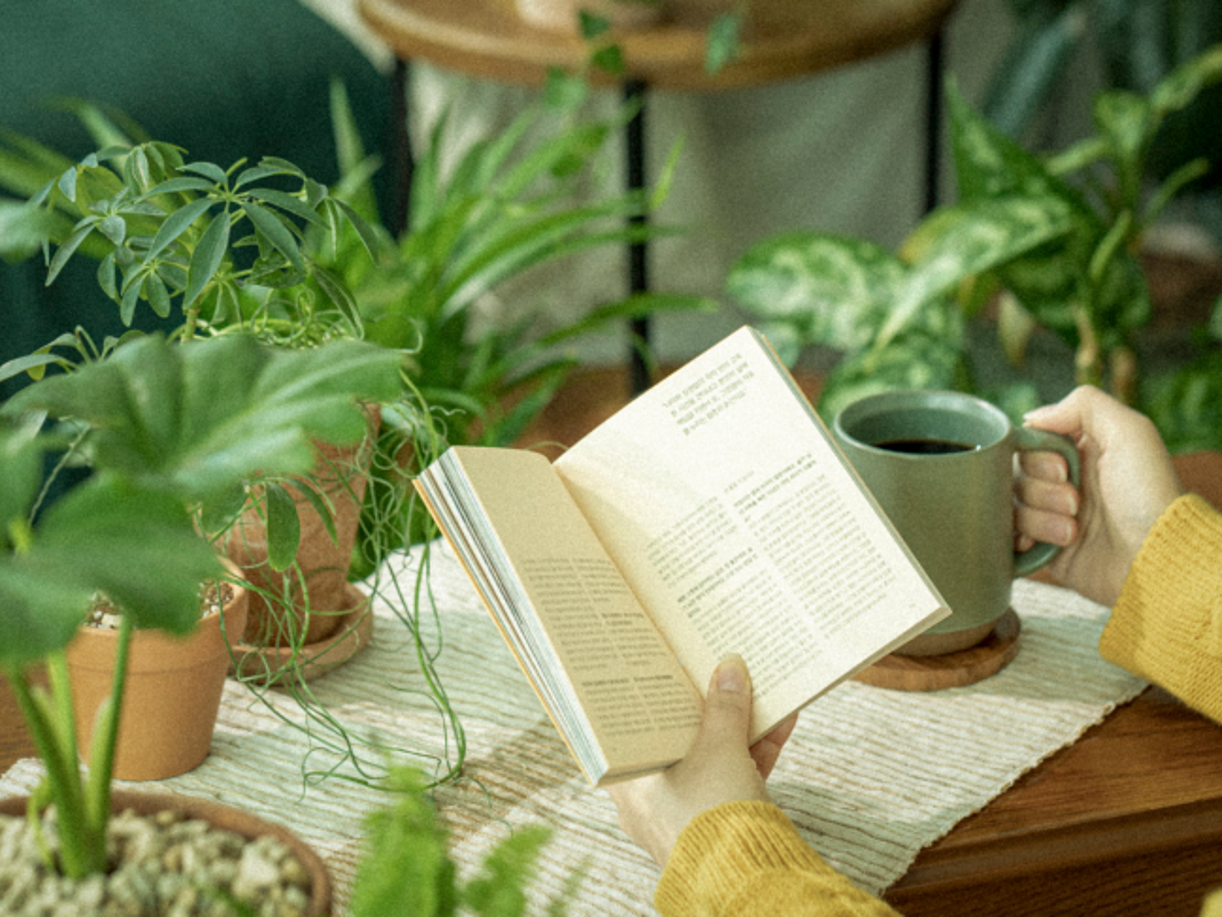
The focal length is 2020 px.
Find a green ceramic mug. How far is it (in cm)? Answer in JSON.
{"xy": [951, 499], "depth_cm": 97.7}
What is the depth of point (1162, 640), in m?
1.006
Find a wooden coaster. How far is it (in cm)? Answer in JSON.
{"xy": [949, 663], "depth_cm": 102.9}
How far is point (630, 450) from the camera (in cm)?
95.5
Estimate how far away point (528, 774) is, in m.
0.972
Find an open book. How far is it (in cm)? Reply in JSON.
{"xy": [681, 559], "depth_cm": 93.5}
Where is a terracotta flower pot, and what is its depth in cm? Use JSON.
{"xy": [312, 557], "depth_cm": 101.1}
